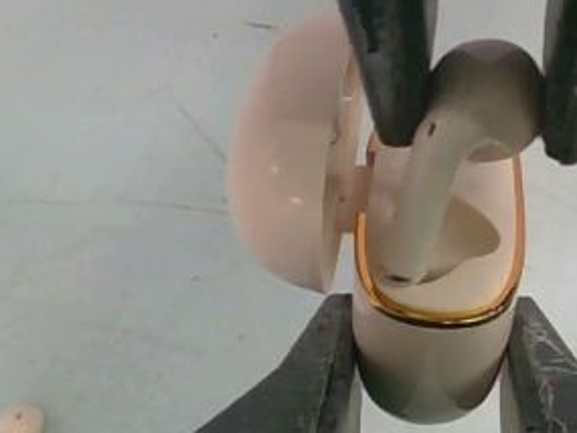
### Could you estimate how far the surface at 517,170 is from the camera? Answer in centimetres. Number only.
11.8

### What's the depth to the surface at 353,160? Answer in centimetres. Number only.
11.8

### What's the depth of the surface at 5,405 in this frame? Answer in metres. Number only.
0.350

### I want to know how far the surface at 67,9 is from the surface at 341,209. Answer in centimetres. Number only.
42.5

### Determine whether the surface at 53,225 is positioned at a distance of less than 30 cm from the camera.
No.

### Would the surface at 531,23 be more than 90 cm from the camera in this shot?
No.

